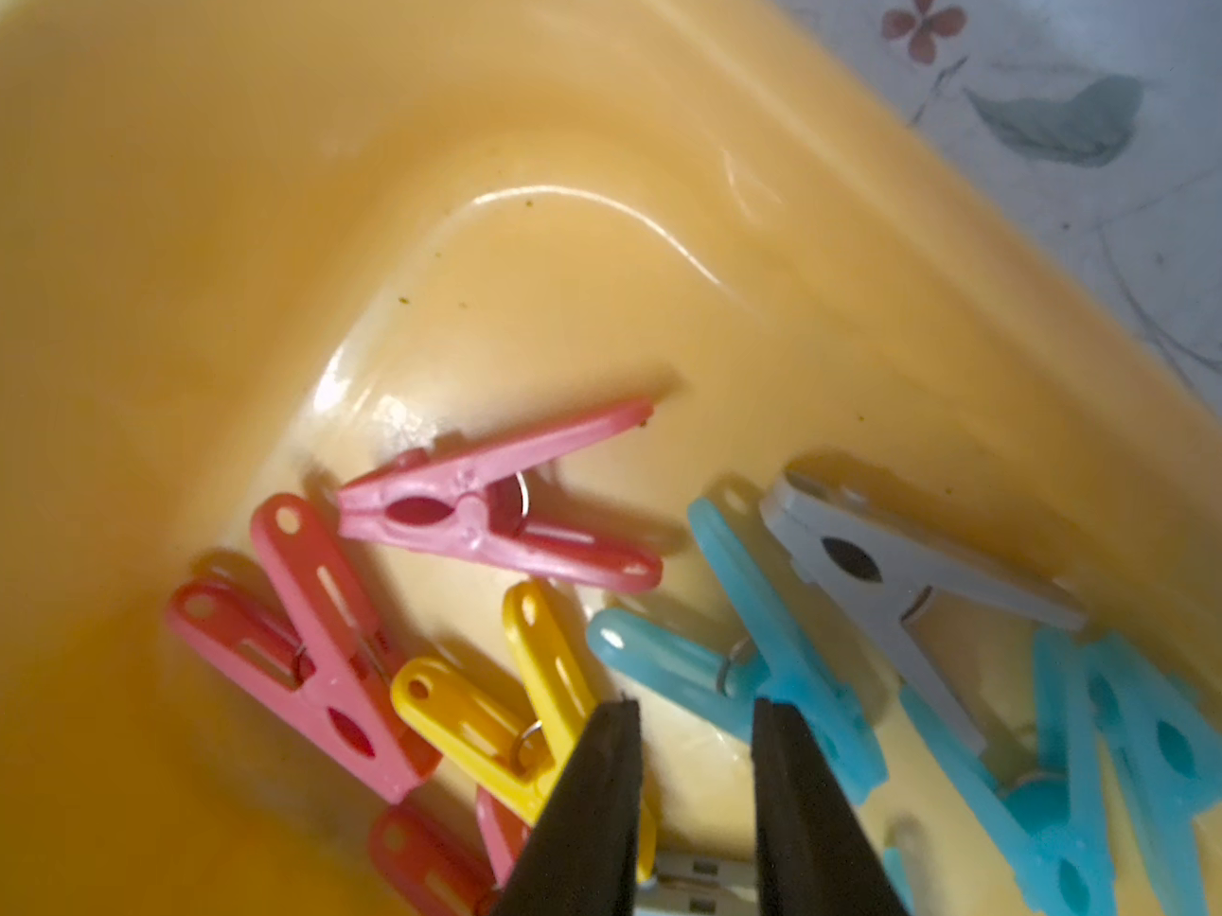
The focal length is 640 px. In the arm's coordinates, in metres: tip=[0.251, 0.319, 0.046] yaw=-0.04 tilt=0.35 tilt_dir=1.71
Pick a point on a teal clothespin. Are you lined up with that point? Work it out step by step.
Teal clothespin: at (777, 660)
Going straight down, the gripper lands at: (704, 669)
Offset right in the picture ≈ 0.013 m
Offset up in the picture ≈ 0.004 m
Picture right, in the arm's axes = (cos(yaw), sin(yaw)) = (cos(-0.04), sin(-0.04)) = (0.999, -0.040)
Picture up, in the arm's axes = (-sin(yaw), cos(yaw)) = (0.040, 0.999)
Move = offset right * picture right + offset up * picture up = 0.013 * (0.999, -0.040) + 0.004 * (0.040, 0.999) = (0.013, 0.003) m
New position = tip + move = (0.251, 0.319) + (0.013, 0.003) = (0.264, 0.322) m
Length of the move = sqrt(0.013^2 + 0.003^2) = 0.013 m
Lined up (within 0.02 m)? 0.013 < 0.02, so yes
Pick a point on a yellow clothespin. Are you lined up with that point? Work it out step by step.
Yellow clothespin: at (564, 689)
Going straight down, the gripper lands at: (704, 669)
Offset right in the picture ≈ -0.025 m
Offset up in the picture ≈ -0.003 m
Picture right, in the arm's axes = (cos(yaw), sin(yaw)) = (cos(-0.04), sin(-0.04)) = (0.999, -0.040)
Picture up, in the arm's axes = (-sin(yaw), cos(yaw)) = (0.040, 0.999)
Move = offset right * picture right + offset up * picture up = -0.025 * (0.999, -0.040) + (-0.003) * (0.040, 0.999) = (-0.025, -0.002) m
New position = tip + move = (0.251, 0.319) + (-0.025, -0.002) = (0.226, 0.317) m
Length of the move = sqrt((-0.025)^2 + (-0.002)^2) = 0.025 m
Lined up (within 0.02 m)? 0.025 >= 0.02, so no
